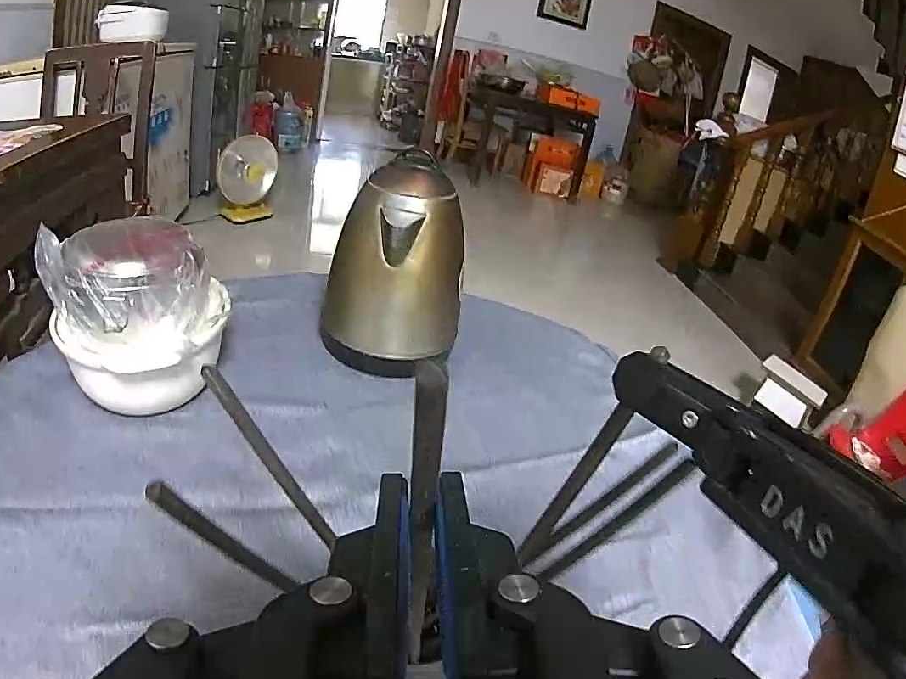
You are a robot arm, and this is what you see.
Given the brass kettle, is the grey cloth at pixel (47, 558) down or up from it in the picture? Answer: down
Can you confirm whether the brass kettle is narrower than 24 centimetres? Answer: Yes.
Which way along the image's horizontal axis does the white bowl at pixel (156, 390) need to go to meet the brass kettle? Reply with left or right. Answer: right
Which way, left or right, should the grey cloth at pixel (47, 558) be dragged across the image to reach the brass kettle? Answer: right
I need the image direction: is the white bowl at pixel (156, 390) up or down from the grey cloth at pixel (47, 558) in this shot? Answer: up
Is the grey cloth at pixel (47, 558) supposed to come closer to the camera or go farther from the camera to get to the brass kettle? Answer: farther
